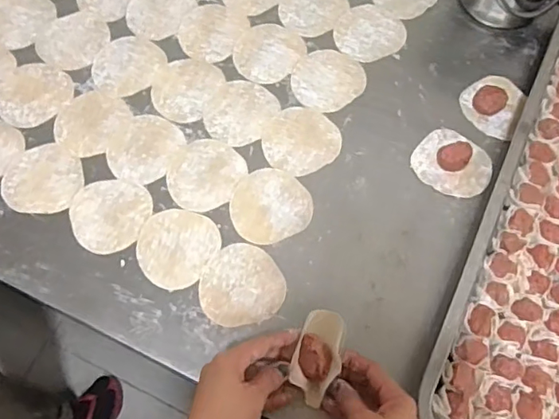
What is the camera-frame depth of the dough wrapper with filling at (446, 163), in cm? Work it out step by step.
Edges: (417, 145), (487, 186)
True size parallel to the image plane ≈ 9.0 cm
Apparent size = sqrt((487 - 417)^2 + (186 - 145)^2) = 81 px
Focal length ≈ 540 px
Distance from the camera = focal length * true size / apparent size = 540 * 9.0 / 81 = 60.0 cm
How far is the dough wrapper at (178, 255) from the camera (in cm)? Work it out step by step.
Edges: (135, 245), (221, 245)
True size parallel to the image plane ≈ 8.9 cm
Apparent size = 221 - 135 = 86 px
Distance from the camera = focal length * true size / apparent size = 540 * 8.9 / 86 = 55.9 cm
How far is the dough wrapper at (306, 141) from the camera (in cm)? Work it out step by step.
Edges: (260, 141), (342, 141)
True size parallel to the image plane ≈ 9.2 cm
Apparent size = 342 - 260 = 82 px
Distance from the camera = focal length * true size / apparent size = 540 * 9.2 / 82 = 60.6 cm
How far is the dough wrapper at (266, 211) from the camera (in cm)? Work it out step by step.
Edges: (229, 206), (313, 206)
True size parallel to the image plane ≈ 9.0 cm
Apparent size = 313 - 229 = 84 px
Distance from the camera = focal length * true size / apparent size = 540 * 9.0 / 84 = 57.9 cm
